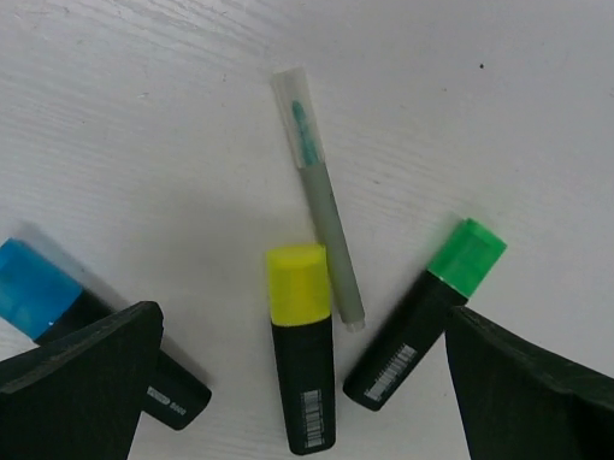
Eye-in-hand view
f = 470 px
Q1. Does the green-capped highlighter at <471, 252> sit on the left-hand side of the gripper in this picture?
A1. no

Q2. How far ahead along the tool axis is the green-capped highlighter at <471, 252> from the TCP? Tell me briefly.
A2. Approximately 2.4 inches.

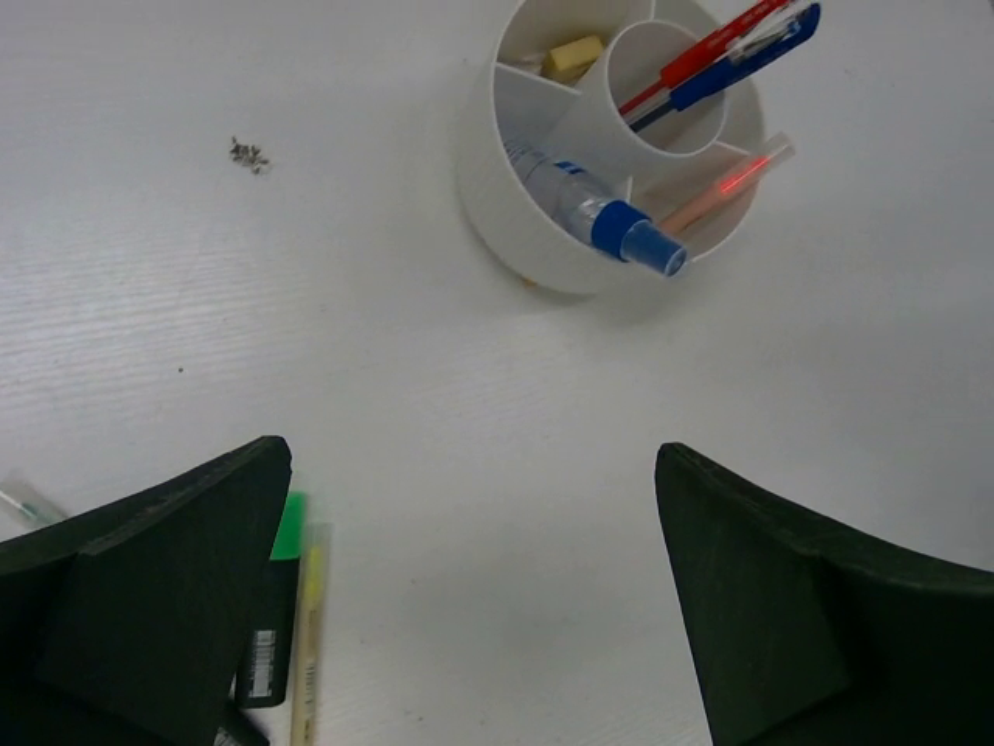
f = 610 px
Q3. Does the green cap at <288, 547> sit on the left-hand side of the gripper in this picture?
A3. yes

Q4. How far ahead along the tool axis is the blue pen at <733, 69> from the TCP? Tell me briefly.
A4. Approximately 7.4 inches.

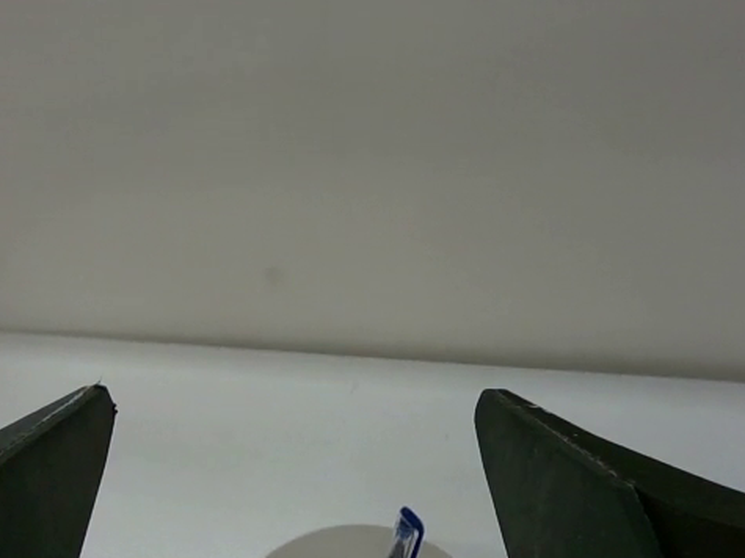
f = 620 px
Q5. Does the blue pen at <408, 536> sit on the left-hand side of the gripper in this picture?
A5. no

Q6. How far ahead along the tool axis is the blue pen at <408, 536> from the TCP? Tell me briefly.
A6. Approximately 0.9 inches.

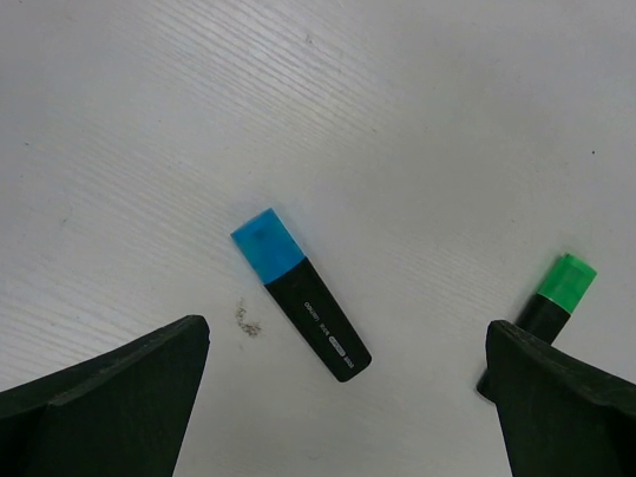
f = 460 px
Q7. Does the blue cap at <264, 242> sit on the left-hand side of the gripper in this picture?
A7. yes

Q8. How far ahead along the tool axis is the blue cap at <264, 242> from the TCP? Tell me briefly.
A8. Approximately 3.2 inches.

